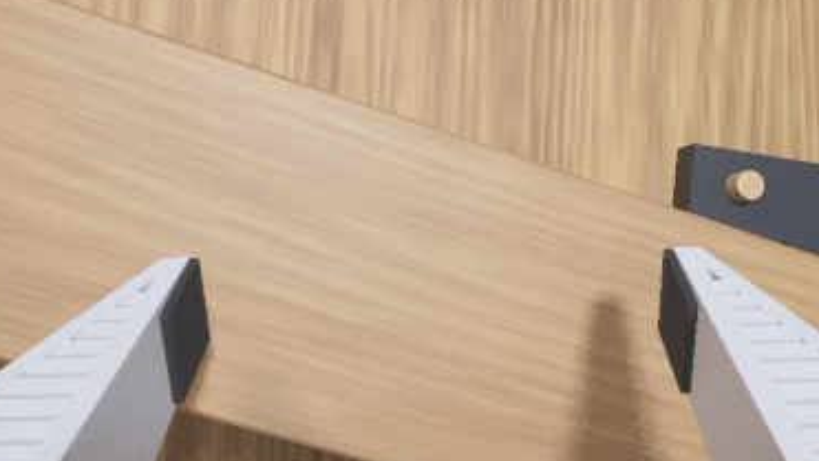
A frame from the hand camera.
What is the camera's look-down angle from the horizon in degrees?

82

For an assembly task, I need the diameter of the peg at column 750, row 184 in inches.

0.4

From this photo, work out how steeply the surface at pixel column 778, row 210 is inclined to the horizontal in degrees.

0

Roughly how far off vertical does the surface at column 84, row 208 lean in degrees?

90

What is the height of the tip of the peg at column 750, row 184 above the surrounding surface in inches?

0.4

